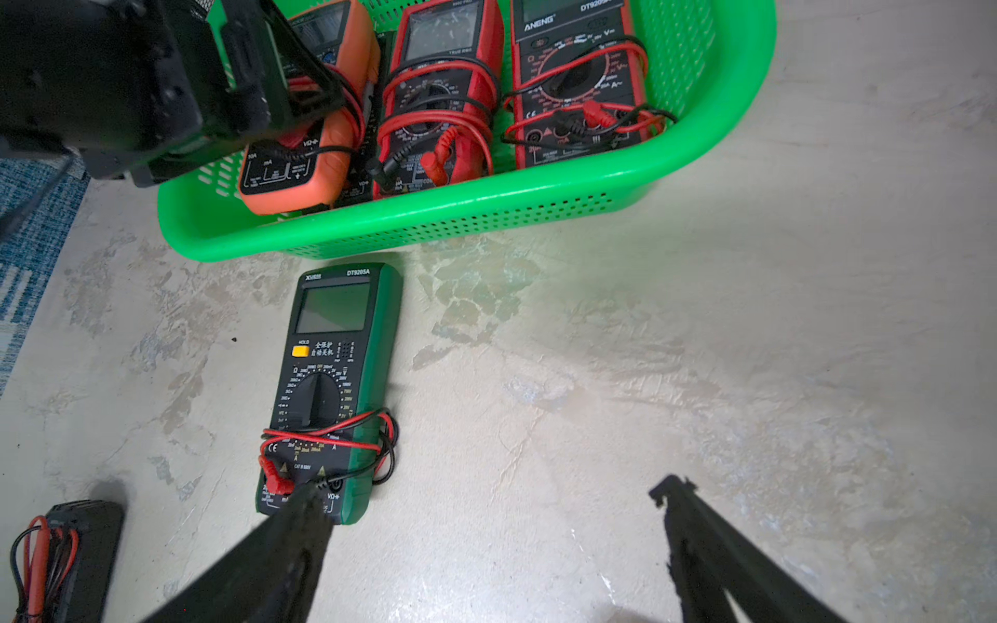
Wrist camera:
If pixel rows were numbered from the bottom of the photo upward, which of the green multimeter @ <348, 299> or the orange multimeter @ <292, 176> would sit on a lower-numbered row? The green multimeter.
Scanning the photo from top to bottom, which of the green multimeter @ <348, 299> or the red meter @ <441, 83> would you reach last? The green multimeter.
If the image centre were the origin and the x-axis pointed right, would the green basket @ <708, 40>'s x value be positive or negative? Positive.
